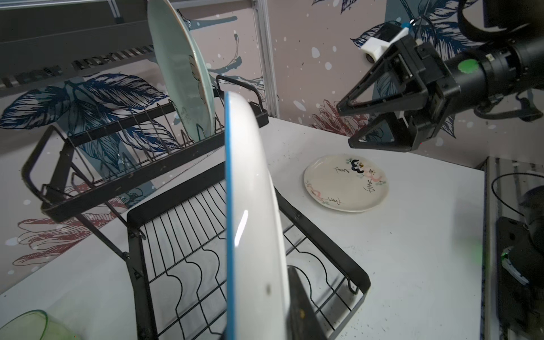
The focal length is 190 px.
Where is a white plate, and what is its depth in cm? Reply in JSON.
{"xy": [346, 183], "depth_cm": 49.0}
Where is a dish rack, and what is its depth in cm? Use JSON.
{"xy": [174, 256], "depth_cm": 38.1}
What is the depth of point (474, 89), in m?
0.19
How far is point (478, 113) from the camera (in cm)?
19.9
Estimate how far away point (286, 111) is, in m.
0.88
